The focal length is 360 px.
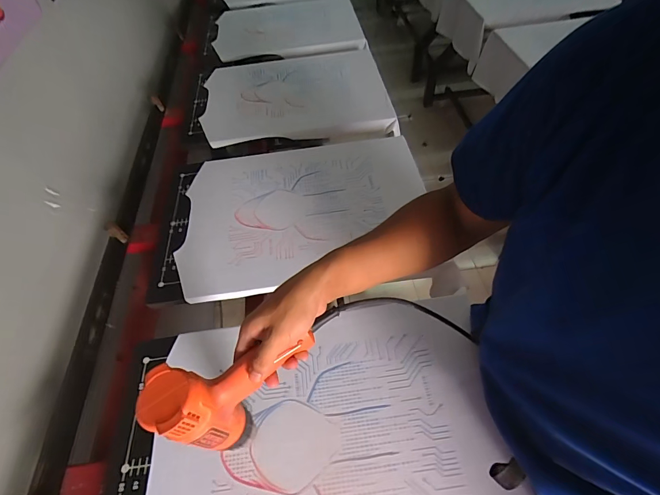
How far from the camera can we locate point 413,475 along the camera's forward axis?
49.3 cm

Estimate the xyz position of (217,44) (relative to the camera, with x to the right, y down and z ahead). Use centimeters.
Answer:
(-43.2, -78.1, 137.0)

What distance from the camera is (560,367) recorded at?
0.31m

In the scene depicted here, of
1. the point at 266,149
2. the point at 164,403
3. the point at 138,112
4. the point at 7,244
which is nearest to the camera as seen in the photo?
the point at 164,403

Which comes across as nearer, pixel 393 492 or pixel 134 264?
pixel 393 492

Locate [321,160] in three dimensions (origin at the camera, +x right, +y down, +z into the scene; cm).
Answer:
(-2.2, -21.8, 89.4)

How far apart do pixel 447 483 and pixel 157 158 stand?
3.195 feet

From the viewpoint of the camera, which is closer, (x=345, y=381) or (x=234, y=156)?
(x=345, y=381)

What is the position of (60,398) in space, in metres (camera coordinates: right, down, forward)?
(-0.438, 0.245, 0.578)

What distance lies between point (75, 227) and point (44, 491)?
1.590 feet

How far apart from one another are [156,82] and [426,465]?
138.9 centimetres

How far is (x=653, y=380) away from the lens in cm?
23.5

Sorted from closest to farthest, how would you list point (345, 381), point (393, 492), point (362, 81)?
point (393, 492)
point (345, 381)
point (362, 81)

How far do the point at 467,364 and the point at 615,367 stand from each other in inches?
12.95

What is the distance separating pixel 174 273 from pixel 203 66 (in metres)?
0.97

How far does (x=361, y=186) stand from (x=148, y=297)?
20.46 inches

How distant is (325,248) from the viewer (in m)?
0.75

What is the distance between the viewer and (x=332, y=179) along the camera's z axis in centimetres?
85.9

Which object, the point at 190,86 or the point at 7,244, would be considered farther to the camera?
the point at 190,86

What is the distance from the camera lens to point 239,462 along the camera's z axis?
0.51 meters

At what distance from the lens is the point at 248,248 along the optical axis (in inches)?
29.61

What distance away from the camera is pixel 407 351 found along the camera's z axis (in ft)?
1.96

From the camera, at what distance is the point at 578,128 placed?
24.6cm
